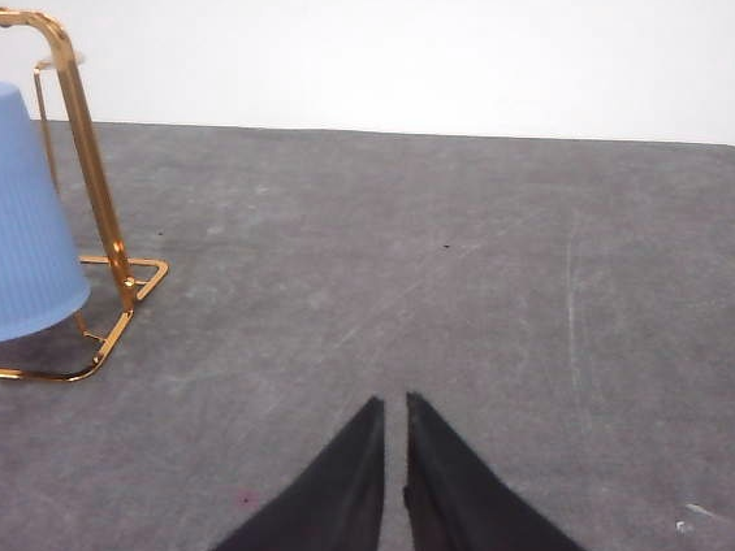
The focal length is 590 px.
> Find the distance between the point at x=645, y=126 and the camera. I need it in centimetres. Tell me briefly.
From where the picture was taken, the point at x=645, y=126 is about 66.9 centimetres away.
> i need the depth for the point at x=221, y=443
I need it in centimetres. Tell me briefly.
The camera is separated from the point at x=221, y=443 by 28.2 centimetres.
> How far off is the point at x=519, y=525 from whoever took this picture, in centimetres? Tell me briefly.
In this image, the depth of the point at x=519, y=525 is roughly 7.6 centimetres.
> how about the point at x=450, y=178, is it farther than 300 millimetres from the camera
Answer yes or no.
Yes.
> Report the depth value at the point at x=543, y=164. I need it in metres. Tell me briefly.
The point at x=543, y=164 lies at roughly 0.613 metres from the camera.
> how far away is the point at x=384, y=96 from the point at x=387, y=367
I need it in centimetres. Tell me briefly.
The distance separating the point at x=387, y=367 and the point at x=384, y=96 is roughly 43.7 centimetres.
